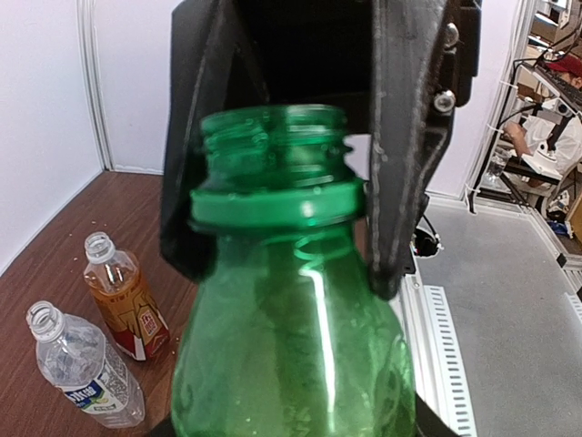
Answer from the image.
To aim at the green bottle, must I shift up or down in what my camera sees?
up
What side-to-side motion aligns the claw with the green bottle?
0.002 m to the left
